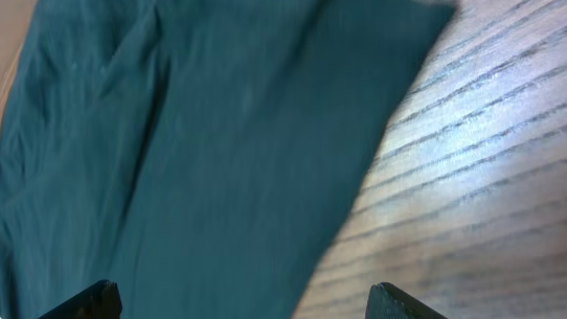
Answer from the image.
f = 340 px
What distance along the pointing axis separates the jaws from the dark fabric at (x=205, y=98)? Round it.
Around 16 cm

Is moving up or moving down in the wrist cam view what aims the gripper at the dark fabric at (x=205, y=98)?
Up

